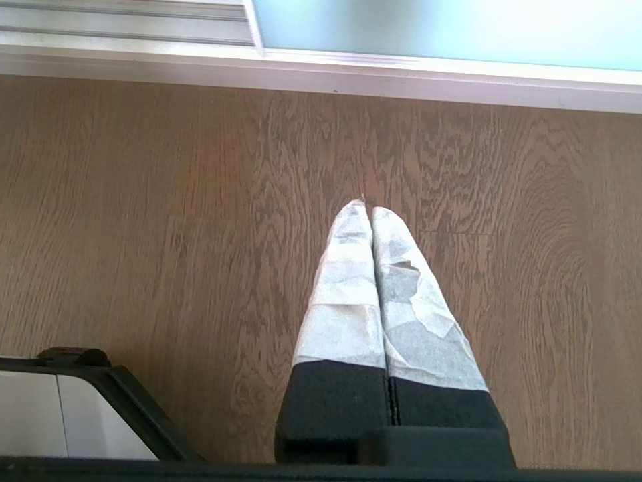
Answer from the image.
> How far into the scene is the spot at column 52, row 167, counting from the camera?
[A] 678 mm
[B] 345 mm
[A] 678 mm
> How far off is the spot at column 356, row 125 from whoever took this picture?
[A] 1169 mm
[B] 682 mm
[C] 3431 mm
[D] 2003 mm
[B] 682 mm
> Length of the straight line joining the spot at column 540, row 304 and the spot at column 548, row 359?
[A] 79 mm
[B] 163 mm
[A] 79 mm
> Depth to the spot at column 313, row 138, please.
[A] 680 mm
[B] 185 mm
[C] 355 mm
[D] 97 mm
[A] 680 mm
> What's the depth to the spot at column 548, row 359?
[A] 1147 mm
[B] 613 mm
[B] 613 mm
